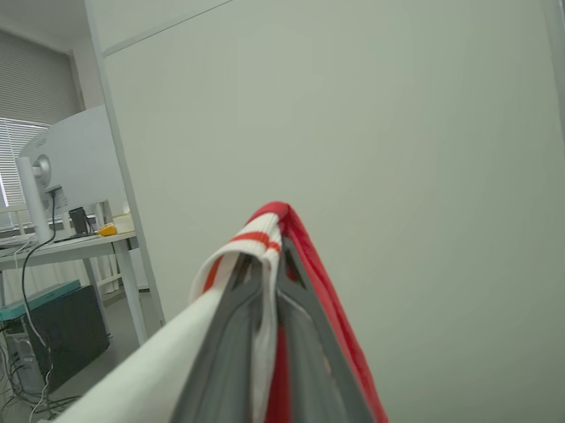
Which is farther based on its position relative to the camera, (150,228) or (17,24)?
(17,24)

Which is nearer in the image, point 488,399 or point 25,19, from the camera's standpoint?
point 488,399

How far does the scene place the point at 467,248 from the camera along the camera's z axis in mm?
590

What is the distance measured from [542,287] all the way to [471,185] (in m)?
0.251

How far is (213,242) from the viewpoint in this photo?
71.3 centimetres

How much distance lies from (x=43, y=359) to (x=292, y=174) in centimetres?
167.2

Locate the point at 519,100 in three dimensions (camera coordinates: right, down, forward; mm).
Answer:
(448, -211, 543)

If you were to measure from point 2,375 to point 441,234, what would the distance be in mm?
2531

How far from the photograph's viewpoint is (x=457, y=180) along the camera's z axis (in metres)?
0.583

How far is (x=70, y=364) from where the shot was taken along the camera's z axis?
4.945 feet

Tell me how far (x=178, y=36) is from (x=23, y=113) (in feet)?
9.697

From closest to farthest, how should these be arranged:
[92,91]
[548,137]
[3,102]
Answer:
1. [548,137]
2. [3,102]
3. [92,91]

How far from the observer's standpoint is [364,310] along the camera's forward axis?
0.651m

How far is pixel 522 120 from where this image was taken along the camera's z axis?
1.789ft

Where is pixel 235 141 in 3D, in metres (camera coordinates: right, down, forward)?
(-0.109, -0.162, 0.674)

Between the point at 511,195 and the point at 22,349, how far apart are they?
6.741 feet

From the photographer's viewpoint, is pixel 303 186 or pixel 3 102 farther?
pixel 3 102

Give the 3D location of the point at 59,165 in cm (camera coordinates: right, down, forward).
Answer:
(-86.7, -17.9, 108.9)

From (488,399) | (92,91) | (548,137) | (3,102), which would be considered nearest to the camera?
(548,137)

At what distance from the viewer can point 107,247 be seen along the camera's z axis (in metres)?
0.982

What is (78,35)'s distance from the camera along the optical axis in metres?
3.042

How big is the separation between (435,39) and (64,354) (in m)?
2.090

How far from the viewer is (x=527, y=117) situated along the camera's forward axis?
1.782 feet
